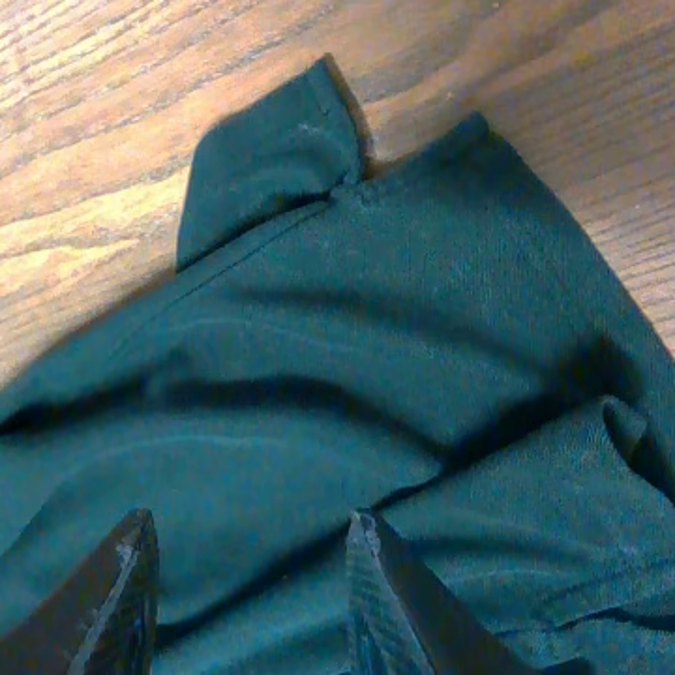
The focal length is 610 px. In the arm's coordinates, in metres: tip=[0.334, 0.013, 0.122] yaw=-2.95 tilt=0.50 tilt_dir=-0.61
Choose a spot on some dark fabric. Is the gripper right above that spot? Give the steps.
Dark fabric: at (390, 357)
Spot straight below the gripper: (385, 409)
Offset right in the picture ≈ 0.001 m
Offset up in the picture ≈ 0.019 m
Picture right, in the arm's axes = (cos(yaw), sin(yaw)) = (cos(-2.95), sin(-2.95)) = (-0.982, -0.190)
Picture up, in the arm's axes = (-sin(yaw), cos(yaw)) = (0.190, -0.982)
Move = offset right · picture right + offset up · picture up = 0.001 · (-0.982, -0.190) + 0.019 · (0.190, -0.982) = (0.003, -0.019) m
Target = tip + move = (0.334, 0.013) + (0.003, -0.019) = (0.337, -0.006) m
Distance to move = √(0.003² + (-0.019)²) = 0.019 m
Lined up (within 0.02 m)? 0.019 < 0.02, so yes
